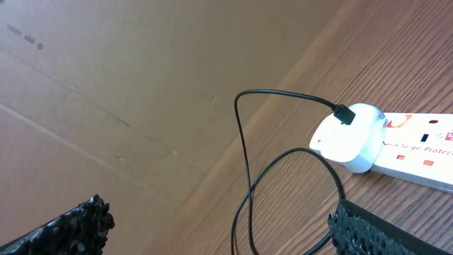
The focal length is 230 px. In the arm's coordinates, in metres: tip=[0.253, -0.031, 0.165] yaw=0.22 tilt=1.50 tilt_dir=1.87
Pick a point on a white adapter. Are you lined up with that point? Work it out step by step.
White adapter: at (350, 138)
Going straight down, the gripper lands: below the picture
Error right in the picture ≈ 0.037 m
Error up in the picture ≈ 0.137 m
Picture right, in the arm's axes = (cos(yaw), sin(yaw)) = (cos(0.22), sin(0.22)) = (0.976, 0.218)
Picture up, in the arm's axes = (-sin(yaw), cos(yaw)) = (-0.218, 0.976)
Move = error right × picture right + error up × picture up = 0.037 × (0.976, 0.218) + 0.137 × (-0.218, 0.976) = (0.006, 0.142) m
Target = tip + move = (0.253, -0.031) + (0.006, 0.142) = (0.259, 0.111) m
Distance to move = √(0.006² + 0.142²) = 0.142 m
Lined up (within 0.02 m)? 0.142 ≥ 0.02, so no
